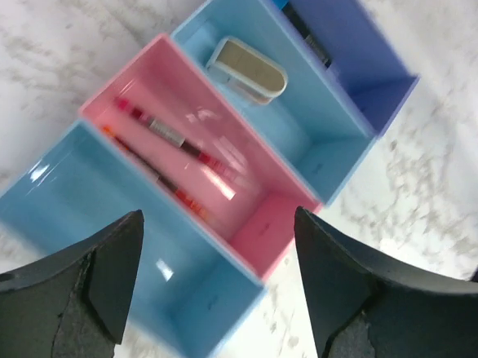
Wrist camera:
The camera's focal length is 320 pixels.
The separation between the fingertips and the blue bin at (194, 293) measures 158 mm.
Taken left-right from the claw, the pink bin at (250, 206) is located 29 mm to the right.
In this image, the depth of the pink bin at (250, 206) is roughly 299 mm.
